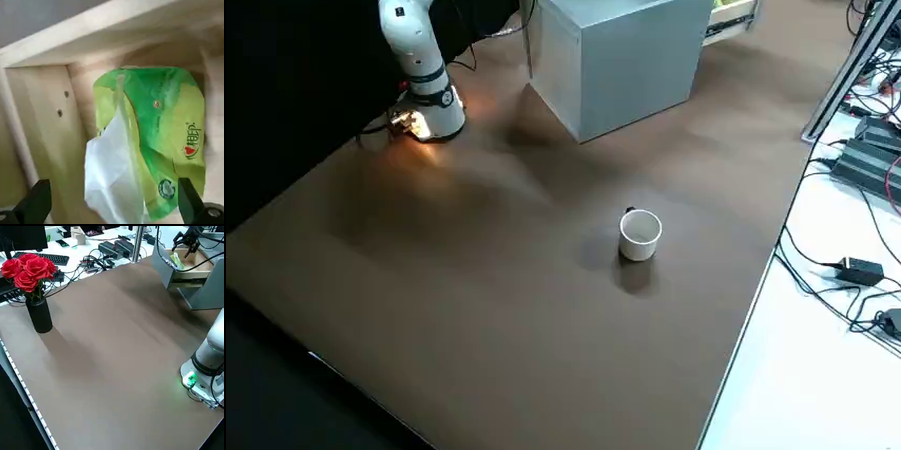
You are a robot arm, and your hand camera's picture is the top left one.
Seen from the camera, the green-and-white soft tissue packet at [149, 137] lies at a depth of 0.17 m.
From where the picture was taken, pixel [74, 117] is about 0.26 m away.
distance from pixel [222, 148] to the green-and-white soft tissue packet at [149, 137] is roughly 0.09 m
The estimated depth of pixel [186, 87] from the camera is 0.17 m.
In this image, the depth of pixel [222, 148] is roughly 0.21 m.
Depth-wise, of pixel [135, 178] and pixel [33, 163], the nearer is pixel [135, 178].
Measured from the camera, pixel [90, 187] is 0.16 m away.
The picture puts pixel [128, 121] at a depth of 0.16 m.
